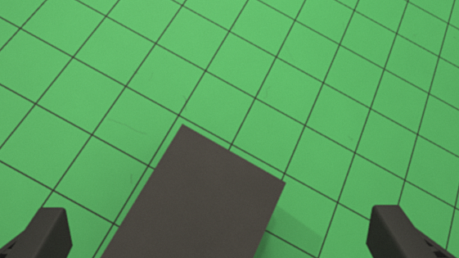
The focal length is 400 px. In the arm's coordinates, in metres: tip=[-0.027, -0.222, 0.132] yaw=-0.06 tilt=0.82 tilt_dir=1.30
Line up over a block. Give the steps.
Block: at (182, 239)
Going straight down, the gripper lands at: (190, 244)
Offset right in the image ≈ -0.004 m
Offset up in the image ≈ 0.002 m
Image right, in the arm's axes = (cos(yaw), sin(yaw)) = (cos(-0.06), sin(-0.06)) = (0.998, -0.060)
Image up, in the arm's axes = (-sin(yaw), cos(yaw)) = (0.060, 0.998)
Move = offset right × image right + offset up × image up = -0.004 × (0.998, -0.060) + 0.002 × (0.060, 0.998) = (-0.004, 0.002) m
Target = tip + move = (-0.027, -0.222) + (-0.004, 0.002) = (-0.031, -0.220) m
Length of the move = √((-0.004)² + 0.002²) = 0.004 m
Lined up before the move (within 0.02 m)? 0.004 < 0.02, so yes
